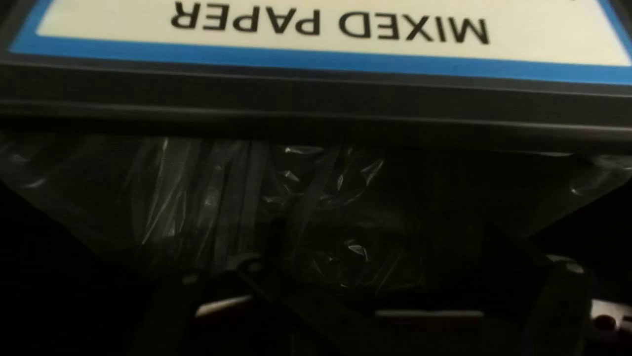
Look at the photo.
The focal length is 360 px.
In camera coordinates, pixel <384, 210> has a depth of 0.53 m.
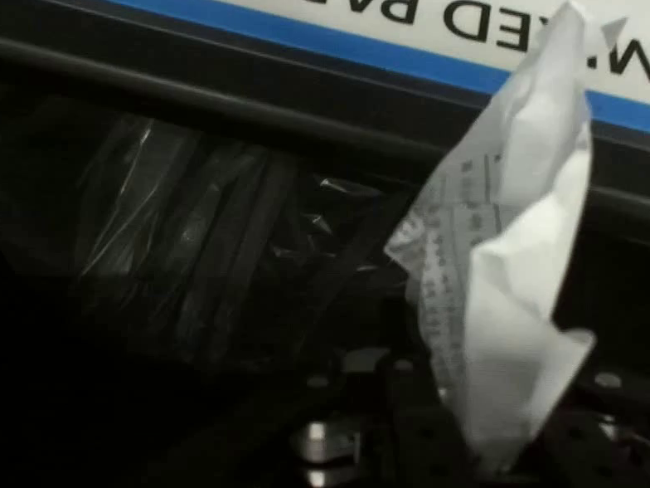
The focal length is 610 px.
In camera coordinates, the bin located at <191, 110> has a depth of 0.18 m.
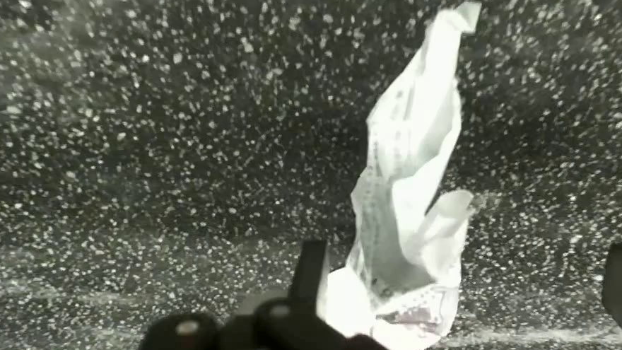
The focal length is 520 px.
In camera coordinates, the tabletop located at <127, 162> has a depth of 0.23 m.
